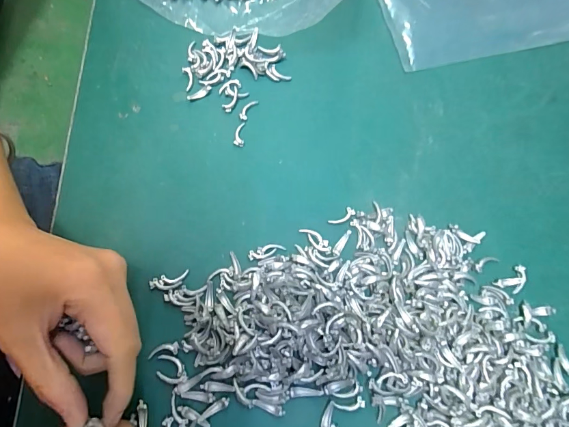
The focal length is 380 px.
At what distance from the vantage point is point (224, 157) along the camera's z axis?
11.28 inches

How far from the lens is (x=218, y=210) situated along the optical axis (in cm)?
27.8

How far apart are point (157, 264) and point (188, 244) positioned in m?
0.025

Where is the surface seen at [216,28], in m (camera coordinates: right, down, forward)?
(-0.058, -0.157, 0.308)

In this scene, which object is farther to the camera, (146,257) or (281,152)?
(281,152)

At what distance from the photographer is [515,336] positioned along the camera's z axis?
0.933ft

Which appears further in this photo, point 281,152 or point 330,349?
point 281,152

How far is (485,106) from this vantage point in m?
0.328

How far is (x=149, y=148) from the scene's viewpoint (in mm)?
277

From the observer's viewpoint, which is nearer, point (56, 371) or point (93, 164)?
point (56, 371)

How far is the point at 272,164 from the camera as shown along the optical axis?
29.2 centimetres

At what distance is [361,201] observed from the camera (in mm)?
296

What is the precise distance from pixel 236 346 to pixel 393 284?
114 millimetres

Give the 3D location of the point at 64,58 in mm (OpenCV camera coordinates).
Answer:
(-658, -464, 1039)

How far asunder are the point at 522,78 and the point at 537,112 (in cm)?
3.1

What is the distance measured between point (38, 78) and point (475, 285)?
123.8 centimetres

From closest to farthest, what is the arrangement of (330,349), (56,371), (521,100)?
(56,371)
(330,349)
(521,100)

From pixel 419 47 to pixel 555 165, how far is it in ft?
0.459

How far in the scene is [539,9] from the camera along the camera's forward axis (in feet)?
1.204

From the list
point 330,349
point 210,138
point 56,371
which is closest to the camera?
point 56,371

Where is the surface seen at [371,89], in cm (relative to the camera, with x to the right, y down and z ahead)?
(6.9, -10.2, 31.7)

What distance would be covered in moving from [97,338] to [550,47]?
41.2cm

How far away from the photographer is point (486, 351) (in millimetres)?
273
